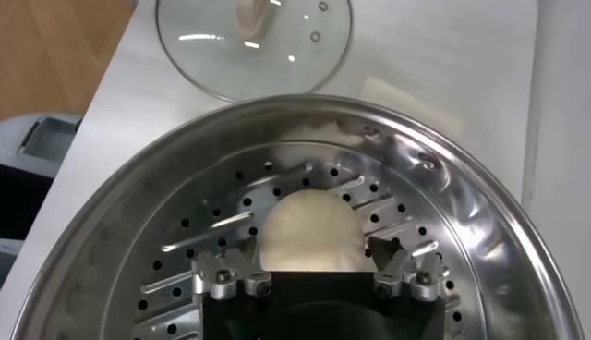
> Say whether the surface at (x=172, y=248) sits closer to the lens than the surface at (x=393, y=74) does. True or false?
true
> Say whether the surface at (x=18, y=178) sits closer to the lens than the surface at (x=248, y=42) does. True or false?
false
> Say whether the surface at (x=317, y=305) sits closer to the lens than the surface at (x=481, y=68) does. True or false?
true
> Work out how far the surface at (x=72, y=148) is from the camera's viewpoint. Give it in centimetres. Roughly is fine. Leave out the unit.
38
